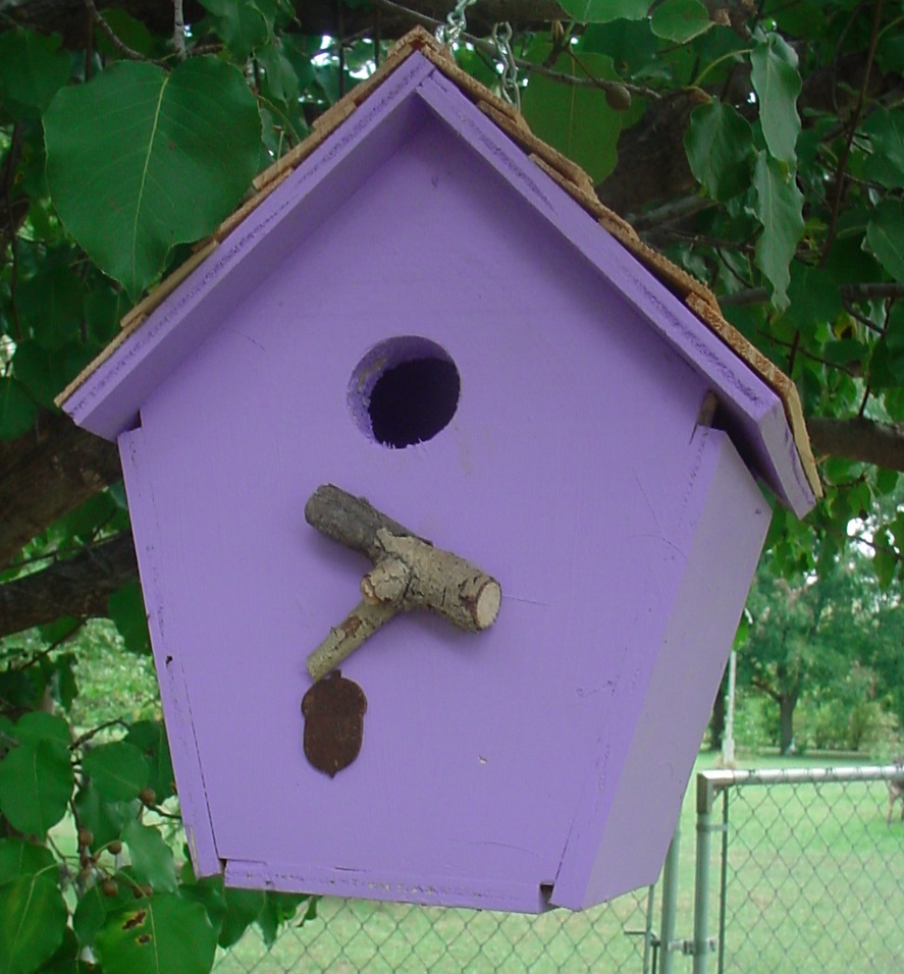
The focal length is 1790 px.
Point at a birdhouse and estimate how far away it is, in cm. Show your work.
Position in the image: (438, 513)
Opposite edges: (420, 31), (457, 905)
Size in the image = sqrt((457 - 420)**2 + (905 - 31)**2) = 875 px
Real size ~ 24.7 cm
Distance from the camera = focal length * real size / size in the image = 1790 * 24.7 / 875 = 50.5 cm
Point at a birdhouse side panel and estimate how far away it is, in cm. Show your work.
Position in the image: (674, 689)
Opposite edges: (600, 901), (739, 456)
Size in the image = sqrt((739 - 600)**2 + (901 - 456)**2) = 466 px
Real size ~ 13.5 cm
Distance from the camera = focal length * real size / size in the image = 1790 * 13.5 / 466 = 51.9 cm
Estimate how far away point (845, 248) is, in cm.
69.7
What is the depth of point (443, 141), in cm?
52.7
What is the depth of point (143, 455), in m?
0.544
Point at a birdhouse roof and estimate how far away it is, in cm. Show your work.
Position in the image: (698, 345)
Opposite edges: (166, 278), (790, 382)
Size in the image = sqrt((790 - 166)**2 + (382 - 278)**2) = 633 px
Real size ~ 17.9 cm
Distance from the camera = focal length * real size / size in the image = 1790 * 17.9 / 633 = 50.6 cm
